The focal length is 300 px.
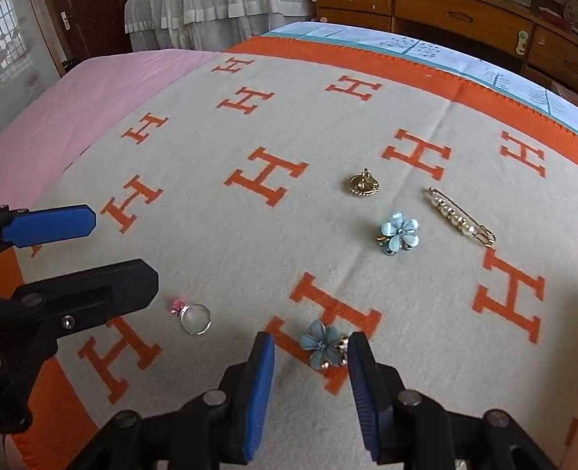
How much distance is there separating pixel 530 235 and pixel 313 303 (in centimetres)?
14.8

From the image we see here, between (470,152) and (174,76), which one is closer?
(470,152)

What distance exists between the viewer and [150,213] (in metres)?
0.199

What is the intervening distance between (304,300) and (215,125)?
186mm

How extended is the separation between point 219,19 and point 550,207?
60.89 inches

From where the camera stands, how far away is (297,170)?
7.97 inches

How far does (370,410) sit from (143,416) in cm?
11.5

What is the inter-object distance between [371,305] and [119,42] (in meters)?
2.709

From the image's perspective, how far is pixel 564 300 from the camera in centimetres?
12.0

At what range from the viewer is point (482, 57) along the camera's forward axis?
2.436ft

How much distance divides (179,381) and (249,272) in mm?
68

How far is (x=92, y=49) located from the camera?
2127mm

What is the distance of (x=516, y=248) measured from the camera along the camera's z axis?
0.146m

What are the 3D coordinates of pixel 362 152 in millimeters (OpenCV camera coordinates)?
(52, -60, 207)

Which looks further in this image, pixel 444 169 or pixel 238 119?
pixel 238 119

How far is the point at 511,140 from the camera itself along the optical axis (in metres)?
0.207

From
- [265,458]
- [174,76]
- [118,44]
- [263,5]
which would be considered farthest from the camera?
[118,44]

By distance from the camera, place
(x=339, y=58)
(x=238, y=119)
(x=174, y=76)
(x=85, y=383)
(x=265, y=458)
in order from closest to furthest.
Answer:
(x=265, y=458), (x=85, y=383), (x=238, y=119), (x=339, y=58), (x=174, y=76)

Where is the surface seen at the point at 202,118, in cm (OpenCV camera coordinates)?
(-8.3, -11.2, 26.7)

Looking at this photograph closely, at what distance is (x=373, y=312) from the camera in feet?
0.451

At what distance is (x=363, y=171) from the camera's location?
0.606ft

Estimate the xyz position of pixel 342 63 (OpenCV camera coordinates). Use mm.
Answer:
(59, -204, 312)

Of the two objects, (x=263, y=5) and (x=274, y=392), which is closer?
(x=274, y=392)
